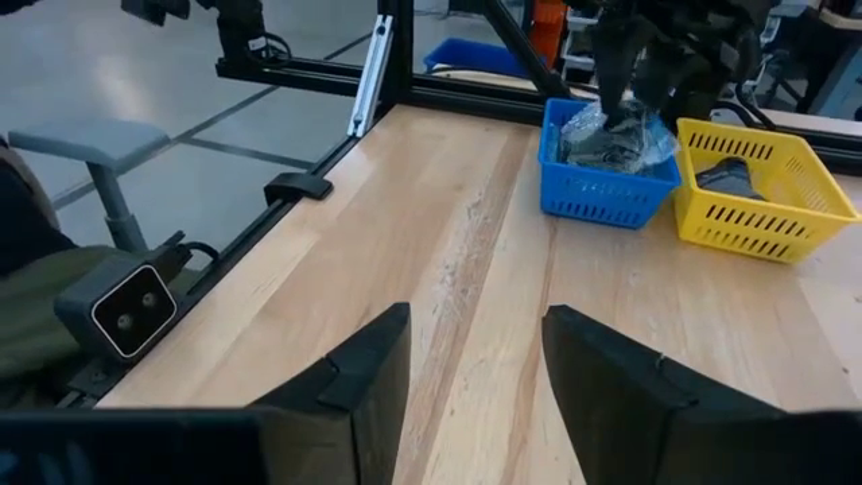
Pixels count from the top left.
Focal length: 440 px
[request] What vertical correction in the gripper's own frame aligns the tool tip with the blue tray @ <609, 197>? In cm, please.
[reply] 4 centimetres down.
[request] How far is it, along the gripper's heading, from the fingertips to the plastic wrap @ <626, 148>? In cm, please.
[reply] Approximately 28 centimetres.
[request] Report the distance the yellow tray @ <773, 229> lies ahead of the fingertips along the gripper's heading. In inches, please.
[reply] Approximately 9 inches.
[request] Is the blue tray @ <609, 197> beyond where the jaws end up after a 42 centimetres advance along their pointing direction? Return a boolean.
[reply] False
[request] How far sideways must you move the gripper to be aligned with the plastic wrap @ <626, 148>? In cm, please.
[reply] 15 centimetres right.
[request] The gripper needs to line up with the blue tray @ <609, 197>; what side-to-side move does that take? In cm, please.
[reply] 13 centimetres right.
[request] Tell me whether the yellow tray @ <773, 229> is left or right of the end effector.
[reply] Right.
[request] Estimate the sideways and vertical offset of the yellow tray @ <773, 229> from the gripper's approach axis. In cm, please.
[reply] 25 centimetres right; 5 centimetres down.
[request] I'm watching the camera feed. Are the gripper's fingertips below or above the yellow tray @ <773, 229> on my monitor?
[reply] Below.
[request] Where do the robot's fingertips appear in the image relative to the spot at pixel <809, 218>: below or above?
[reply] Below.
